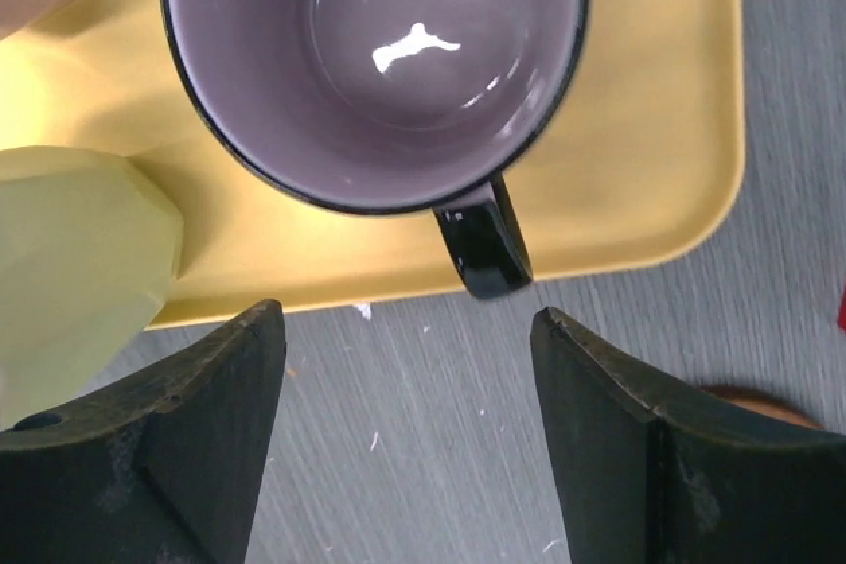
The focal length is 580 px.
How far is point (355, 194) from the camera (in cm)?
12.8
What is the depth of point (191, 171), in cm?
22.7
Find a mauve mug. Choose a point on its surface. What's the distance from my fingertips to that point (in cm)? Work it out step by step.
Where the fingertips would meet: at (406, 319), depth ≈ 14.9 cm
Mauve mug: at (375, 35), depth ≈ 16.6 cm
Forward = object depth - fingertip depth = 16.6 - 14.9 = 1.7 cm
Right of the fingertips ≈ -0.9 cm
Down from the fingertips ≈ -7.9 cm
Distance = √(forward² + right² + down²) = √(1.7² + (-0.9)² + (-7.9)²) = 8.1 cm
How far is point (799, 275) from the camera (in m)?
0.21
